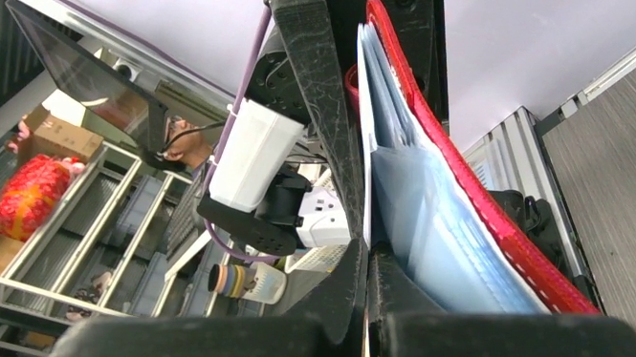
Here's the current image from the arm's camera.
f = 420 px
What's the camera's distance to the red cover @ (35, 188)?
3.18 m.
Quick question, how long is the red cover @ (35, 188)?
0.66 m.
